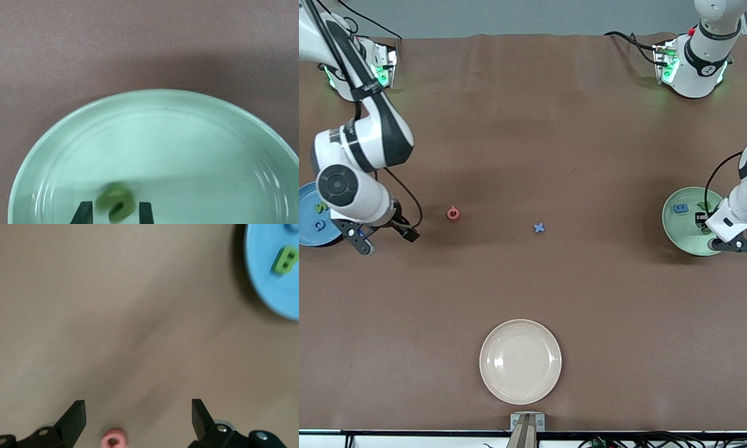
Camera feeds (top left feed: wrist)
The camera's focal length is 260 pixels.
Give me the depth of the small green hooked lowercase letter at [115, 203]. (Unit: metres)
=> approx. 0.176m
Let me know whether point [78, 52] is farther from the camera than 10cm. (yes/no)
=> yes
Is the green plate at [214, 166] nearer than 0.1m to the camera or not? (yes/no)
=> no
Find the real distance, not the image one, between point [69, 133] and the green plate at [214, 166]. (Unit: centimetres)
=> approx. 10.0cm
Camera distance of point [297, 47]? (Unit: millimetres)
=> approx. 166mm
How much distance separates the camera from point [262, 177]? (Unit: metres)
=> approx. 0.172m
